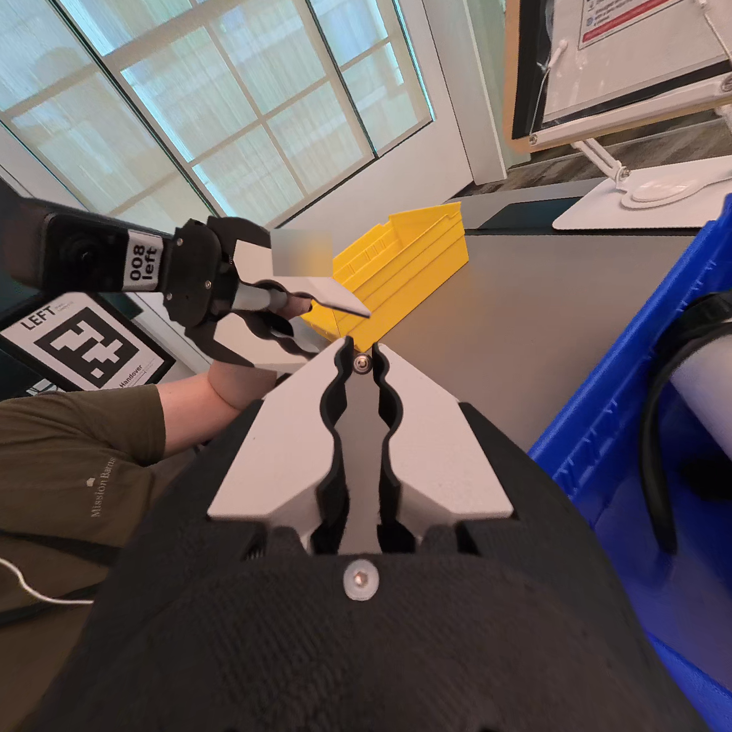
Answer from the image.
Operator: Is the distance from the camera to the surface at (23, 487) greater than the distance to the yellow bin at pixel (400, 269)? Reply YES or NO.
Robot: NO
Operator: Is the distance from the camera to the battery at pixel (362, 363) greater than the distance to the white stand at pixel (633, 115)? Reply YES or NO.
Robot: NO
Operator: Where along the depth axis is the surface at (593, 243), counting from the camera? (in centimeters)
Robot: Its depth is about 42.1 cm.
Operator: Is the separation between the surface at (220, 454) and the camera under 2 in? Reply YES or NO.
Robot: NO
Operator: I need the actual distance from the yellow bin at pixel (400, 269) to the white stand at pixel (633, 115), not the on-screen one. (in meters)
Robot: I get 0.294 m.
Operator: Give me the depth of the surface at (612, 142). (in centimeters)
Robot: Depth: 244.2 cm.
